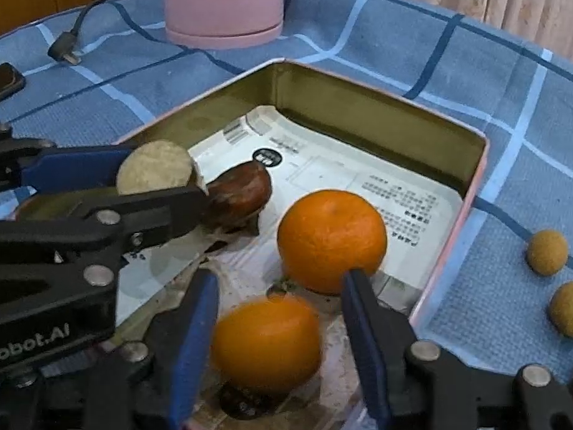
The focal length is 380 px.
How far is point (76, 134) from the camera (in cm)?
24.5
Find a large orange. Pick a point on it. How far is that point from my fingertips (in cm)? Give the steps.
Where the fingertips would meet: at (280, 289), depth ≈ 12.9 cm
Large orange: at (331, 240), depth ≈ 14.7 cm
Forward = object depth - fingertip depth = 14.7 - 12.9 = 1.8 cm
Right of the fingertips ≈ 2.0 cm
Down from the fingertips ≈ -1.4 cm
Straight-line distance = √(forward² + right² + down²) = √(1.8² + 2.0² + (-1.4)²) = 3.0 cm
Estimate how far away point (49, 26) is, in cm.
37.7
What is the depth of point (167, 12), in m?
0.382
